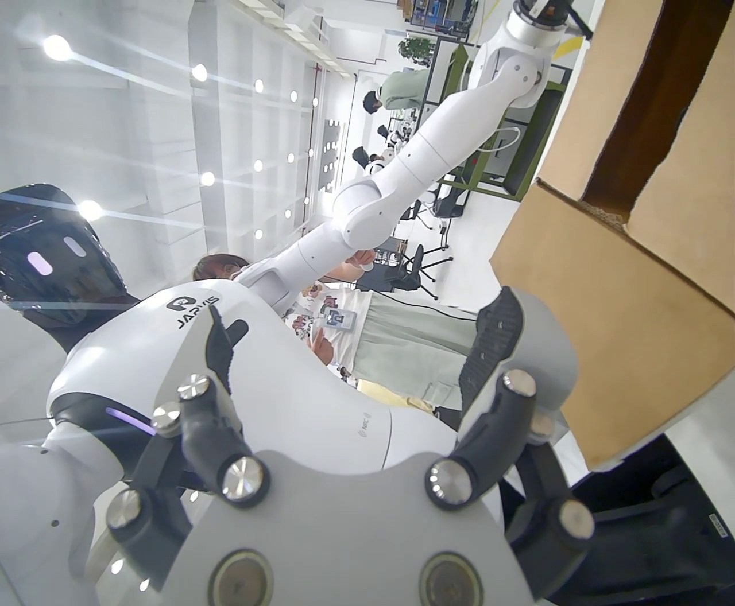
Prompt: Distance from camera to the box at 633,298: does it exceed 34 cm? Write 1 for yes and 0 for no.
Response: 0

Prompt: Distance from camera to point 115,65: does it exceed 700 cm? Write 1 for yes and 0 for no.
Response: 0

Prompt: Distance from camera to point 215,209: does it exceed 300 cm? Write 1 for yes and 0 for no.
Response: 1

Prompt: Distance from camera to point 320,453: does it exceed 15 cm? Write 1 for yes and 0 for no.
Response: 1

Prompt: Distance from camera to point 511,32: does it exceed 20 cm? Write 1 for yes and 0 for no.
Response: 1

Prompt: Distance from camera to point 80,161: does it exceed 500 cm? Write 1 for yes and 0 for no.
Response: 0

